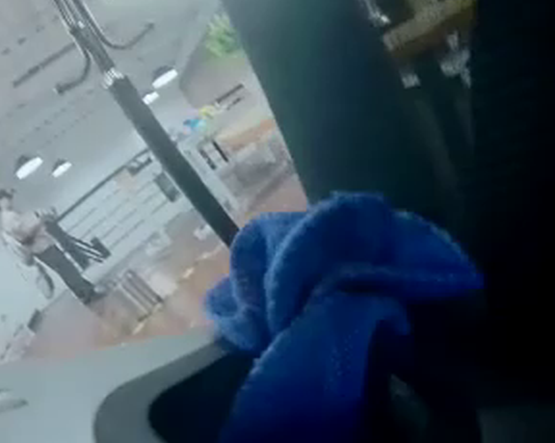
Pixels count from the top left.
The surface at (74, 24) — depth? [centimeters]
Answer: About 43.6 cm
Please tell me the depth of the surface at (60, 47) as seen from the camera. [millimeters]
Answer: About 3037 mm
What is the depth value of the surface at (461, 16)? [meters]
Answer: About 0.390 m
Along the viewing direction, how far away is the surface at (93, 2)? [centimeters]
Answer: About 281.4 cm
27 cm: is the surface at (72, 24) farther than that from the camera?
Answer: Yes
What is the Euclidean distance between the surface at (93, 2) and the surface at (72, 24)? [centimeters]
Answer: About 394.1 cm
